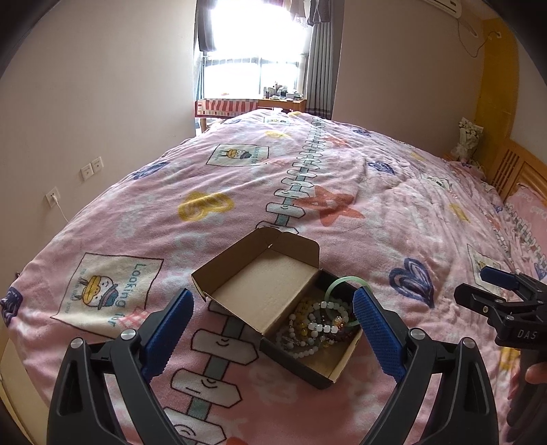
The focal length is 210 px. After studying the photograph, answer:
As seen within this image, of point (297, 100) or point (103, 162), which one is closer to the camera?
point (103, 162)

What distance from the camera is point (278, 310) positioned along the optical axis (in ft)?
0.842

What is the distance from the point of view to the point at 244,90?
90.10 inches

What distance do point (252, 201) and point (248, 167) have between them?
0.176m

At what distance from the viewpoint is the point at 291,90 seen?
78.81 inches

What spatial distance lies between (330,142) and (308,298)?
77.2cm

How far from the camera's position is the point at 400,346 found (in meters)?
0.067

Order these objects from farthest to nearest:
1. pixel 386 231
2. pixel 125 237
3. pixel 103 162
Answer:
1. pixel 103 162
2. pixel 386 231
3. pixel 125 237

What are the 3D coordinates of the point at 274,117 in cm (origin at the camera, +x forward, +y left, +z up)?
(113.1, -1.7, 71.4)

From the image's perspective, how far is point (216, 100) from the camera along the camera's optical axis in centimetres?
181.0

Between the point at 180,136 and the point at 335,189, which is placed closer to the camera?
the point at 335,189

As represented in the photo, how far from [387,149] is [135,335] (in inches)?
49.43

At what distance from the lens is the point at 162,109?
4.424 ft

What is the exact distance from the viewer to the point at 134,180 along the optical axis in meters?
0.499

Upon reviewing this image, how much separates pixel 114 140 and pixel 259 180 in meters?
1.267

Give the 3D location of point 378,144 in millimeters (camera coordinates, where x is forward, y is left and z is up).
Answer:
(1007, -609, 515)

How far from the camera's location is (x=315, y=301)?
300 mm

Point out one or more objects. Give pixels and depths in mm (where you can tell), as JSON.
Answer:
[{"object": "smooth pale-green bangle", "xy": [340, 281]}, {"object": "small cardboard box", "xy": [328, 373]}, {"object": "fleecy pink blanket", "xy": [375, 219], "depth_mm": 457}]
